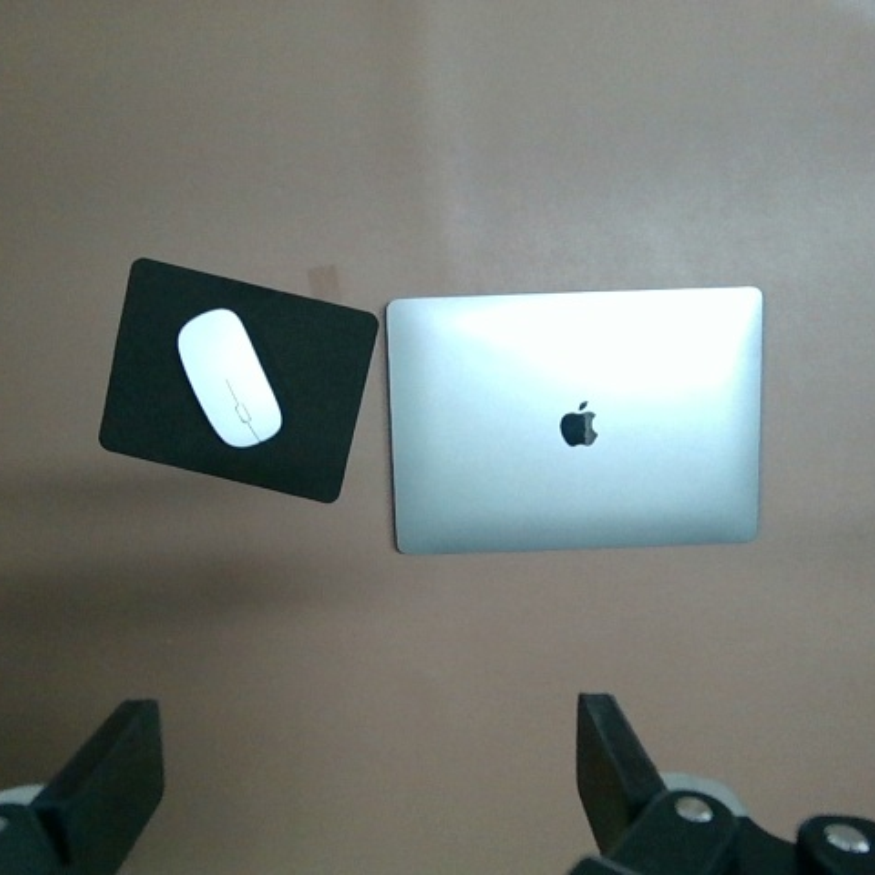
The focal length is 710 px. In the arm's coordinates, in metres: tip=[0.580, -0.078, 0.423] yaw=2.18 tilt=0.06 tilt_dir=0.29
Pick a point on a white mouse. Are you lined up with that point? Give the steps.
White mouse: pixel (219, 360)
Going straight down, the gripper lands at: (414, 448)
Gap right in the picture ~ -0.153 m
Gap up in the picture ~ 0.075 m
Picture right, in the arm's axes = (cos(yaw), sin(yaw)) = (cos(2.18), sin(2.18)) = (-0.572, 0.820)
Picture up, in the arm's axes = (-sin(yaw), cos(yaw)) = (-0.820, -0.572)
Move = gap right * picture right + gap up * picture up = -0.153 * (-0.572, 0.820) + 0.075 * (-0.820, -0.572) = (0.026, -0.168) m
Goal = tip + move = (0.580, -0.078) + (0.026, -0.168) = (0.606, -0.246) m
Distance to move = sqrt(0.026**2 + (-0.168)**2) = 0.170 m
Lined up (within 0.02 m)? 0.170 >= 0.02, so no
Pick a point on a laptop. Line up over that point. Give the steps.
Laptop: pixel (567, 420)
Going straight down, the gripper lands at: (414, 448)
Gap right in the picture ~ 0.126 m
Gap up in the picture ~ 0.022 m
Picture right, in the arm's axes = (cos(yaw), sin(yaw)) = (cos(2.18), sin(2.18)) = (-0.572, 0.820)
Picture up, in the arm's axes = (-sin(yaw), cos(yaw)) = (-0.820, -0.572)
Move = gap right * picture right + gap up * picture up = 0.126 * (-0.572, 0.820) + 0.022 * (-0.820, -0.572) = (-0.090, 0.091) m
Goal = tip + move = (0.580, -0.078) + (-0.090, 0.091) = (0.490, 0.013) m
Distance to move = sqrt((-0.090)**2 + 0.091**2) = 0.128 m
Lined up already (within 0.02 m)? 0.128 >= 0.02, so no
